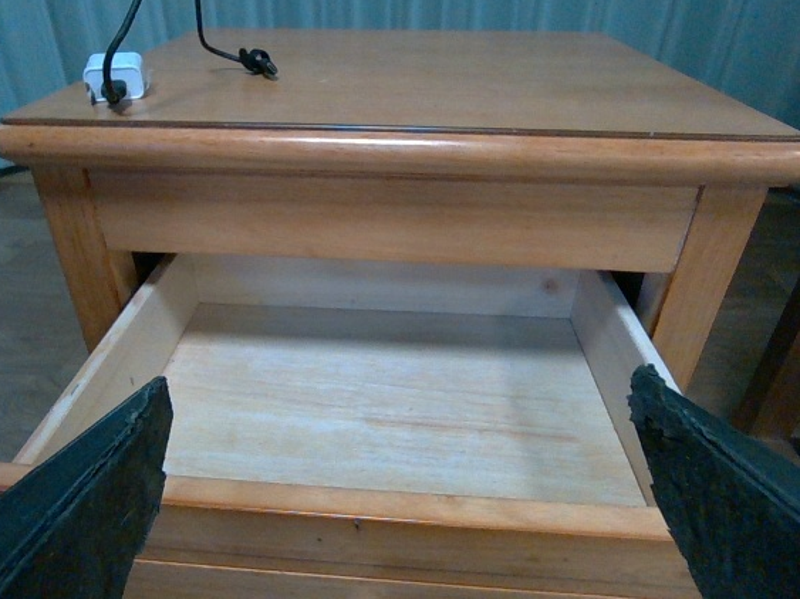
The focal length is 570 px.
Measured at the fingertips, my distance to the drawer near (x=388, y=506) is 0.141 metres.
